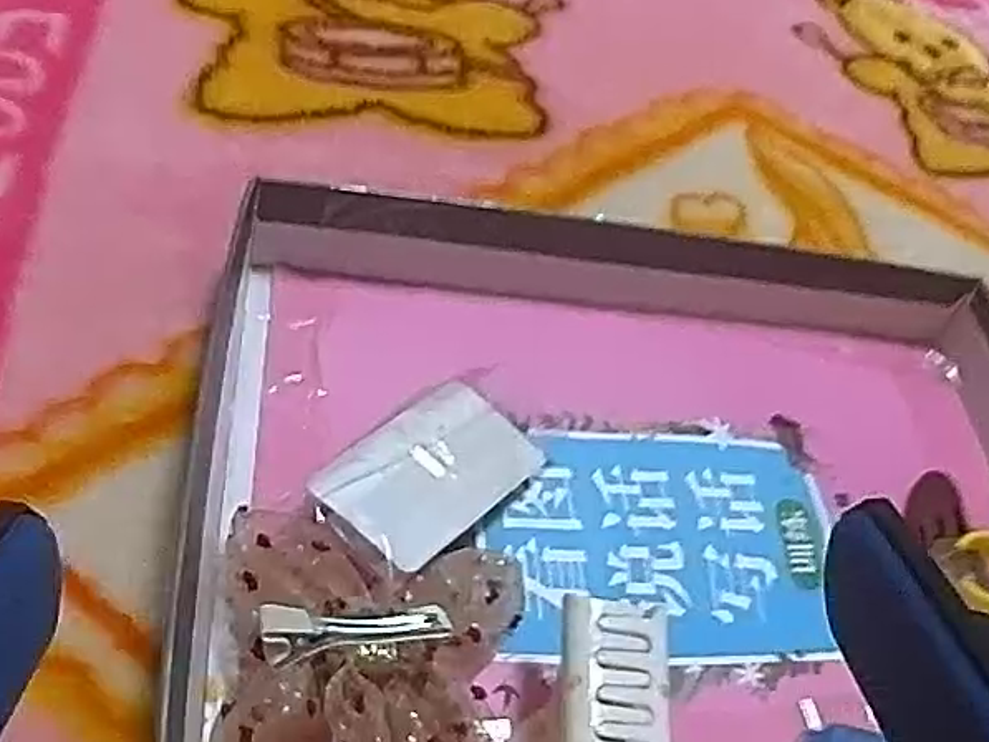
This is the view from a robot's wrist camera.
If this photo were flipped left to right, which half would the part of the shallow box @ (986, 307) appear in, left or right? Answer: Left.
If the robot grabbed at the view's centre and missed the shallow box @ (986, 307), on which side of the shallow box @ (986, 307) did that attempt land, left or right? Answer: Left.
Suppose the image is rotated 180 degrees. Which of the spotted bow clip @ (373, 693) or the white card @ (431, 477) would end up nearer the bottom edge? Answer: The white card.
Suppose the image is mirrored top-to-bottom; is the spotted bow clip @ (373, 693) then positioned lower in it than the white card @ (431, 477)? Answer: No.
